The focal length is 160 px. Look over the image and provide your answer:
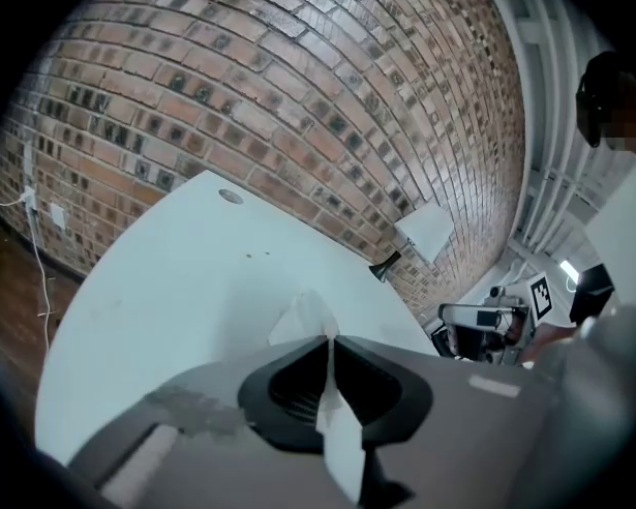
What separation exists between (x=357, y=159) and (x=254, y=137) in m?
0.295

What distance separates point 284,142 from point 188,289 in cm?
39.7

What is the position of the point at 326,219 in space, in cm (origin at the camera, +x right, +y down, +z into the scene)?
(2.9, -12.1, 53.7)

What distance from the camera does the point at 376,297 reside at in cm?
43.6

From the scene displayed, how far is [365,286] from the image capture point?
0.447 meters

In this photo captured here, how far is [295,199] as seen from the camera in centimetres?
46.0

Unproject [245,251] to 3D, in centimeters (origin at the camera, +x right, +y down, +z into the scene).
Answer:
(-10.8, -0.4, 22.3)

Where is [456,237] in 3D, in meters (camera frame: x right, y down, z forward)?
(0.966, -0.126, 0.871)

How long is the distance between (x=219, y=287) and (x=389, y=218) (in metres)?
0.636

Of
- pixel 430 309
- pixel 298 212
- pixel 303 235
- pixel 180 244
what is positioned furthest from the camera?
pixel 430 309

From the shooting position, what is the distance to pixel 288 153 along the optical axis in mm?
373

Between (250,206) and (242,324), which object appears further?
(250,206)

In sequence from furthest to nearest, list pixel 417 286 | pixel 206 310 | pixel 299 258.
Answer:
pixel 417 286 > pixel 299 258 > pixel 206 310

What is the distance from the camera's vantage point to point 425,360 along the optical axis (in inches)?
2.25

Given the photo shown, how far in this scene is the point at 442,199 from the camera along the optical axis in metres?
0.615

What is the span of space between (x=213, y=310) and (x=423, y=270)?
122.0 centimetres

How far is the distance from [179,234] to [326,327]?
7.97 inches

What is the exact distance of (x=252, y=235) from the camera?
26.6 cm

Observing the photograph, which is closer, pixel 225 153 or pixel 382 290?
pixel 225 153

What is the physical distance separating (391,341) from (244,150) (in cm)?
57.2

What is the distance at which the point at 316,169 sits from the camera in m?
0.420

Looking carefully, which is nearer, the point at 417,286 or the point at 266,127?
the point at 266,127

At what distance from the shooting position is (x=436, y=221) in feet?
1.531
